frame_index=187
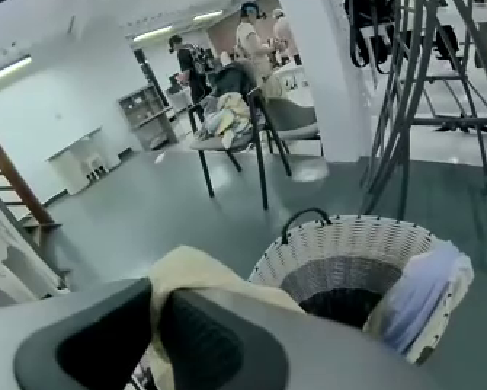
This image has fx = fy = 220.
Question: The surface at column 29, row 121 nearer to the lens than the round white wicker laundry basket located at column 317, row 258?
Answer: no

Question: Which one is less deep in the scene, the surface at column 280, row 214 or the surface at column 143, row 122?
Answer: The surface at column 280, row 214, by the look of it.

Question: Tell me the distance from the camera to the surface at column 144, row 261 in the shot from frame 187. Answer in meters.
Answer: Somewhere near 1.23 m.

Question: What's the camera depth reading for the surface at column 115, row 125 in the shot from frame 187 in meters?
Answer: Approximately 3.45 m.

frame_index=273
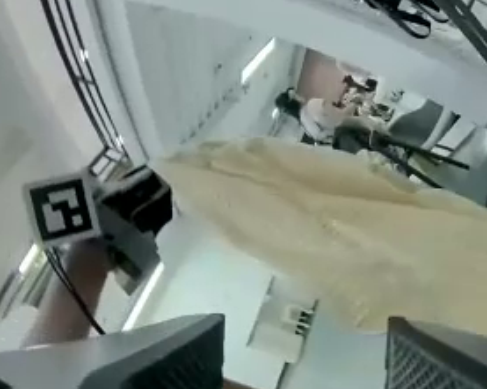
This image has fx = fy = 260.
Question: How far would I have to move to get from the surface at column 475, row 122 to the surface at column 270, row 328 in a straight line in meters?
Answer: The distance is about 3.45 m.

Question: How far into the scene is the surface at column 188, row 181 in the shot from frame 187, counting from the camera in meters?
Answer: 1.96 m.

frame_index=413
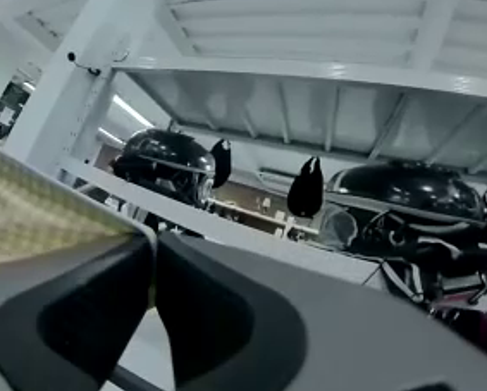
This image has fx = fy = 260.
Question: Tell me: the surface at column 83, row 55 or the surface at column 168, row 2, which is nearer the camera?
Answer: The surface at column 83, row 55 is nearer the lens.

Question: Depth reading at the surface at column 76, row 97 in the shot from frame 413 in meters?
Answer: The surface at column 76, row 97 in the shot from frame 413 sits about 0.76 m away.

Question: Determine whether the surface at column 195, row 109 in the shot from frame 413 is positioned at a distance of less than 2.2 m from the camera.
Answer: yes

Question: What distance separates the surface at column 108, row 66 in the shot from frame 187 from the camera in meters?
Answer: About 3.12 m from the camera.

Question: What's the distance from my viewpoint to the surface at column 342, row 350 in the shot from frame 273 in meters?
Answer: It's about 2.07 m away.

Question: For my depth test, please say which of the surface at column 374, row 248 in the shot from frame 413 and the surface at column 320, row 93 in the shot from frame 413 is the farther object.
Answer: The surface at column 320, row 93 in the shot from frame 413 is the more distant one.

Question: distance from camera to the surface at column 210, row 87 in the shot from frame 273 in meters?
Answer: Its depth is about 3.80 m.

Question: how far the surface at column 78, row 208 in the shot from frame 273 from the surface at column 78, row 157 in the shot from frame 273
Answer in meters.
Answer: ~5.65 m

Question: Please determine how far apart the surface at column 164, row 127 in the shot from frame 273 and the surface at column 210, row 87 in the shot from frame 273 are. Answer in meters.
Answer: Around 1.41 m, point to point.

